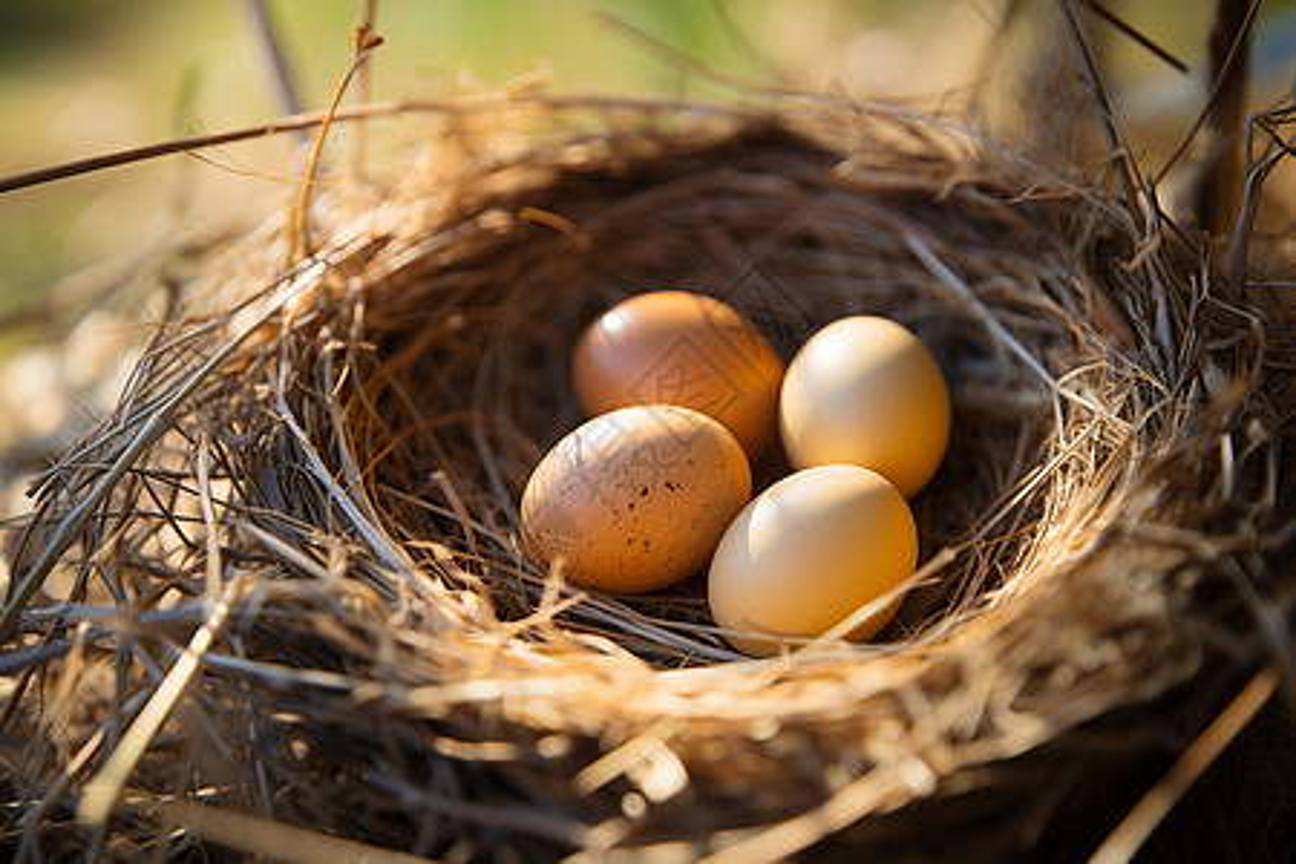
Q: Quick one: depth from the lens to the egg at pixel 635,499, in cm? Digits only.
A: 36
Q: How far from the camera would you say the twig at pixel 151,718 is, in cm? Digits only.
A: 29
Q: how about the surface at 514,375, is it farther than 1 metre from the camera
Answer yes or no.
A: no
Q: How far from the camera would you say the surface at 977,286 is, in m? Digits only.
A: 0.40
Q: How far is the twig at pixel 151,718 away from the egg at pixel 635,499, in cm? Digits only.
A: 12
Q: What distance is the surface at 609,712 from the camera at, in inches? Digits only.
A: 11
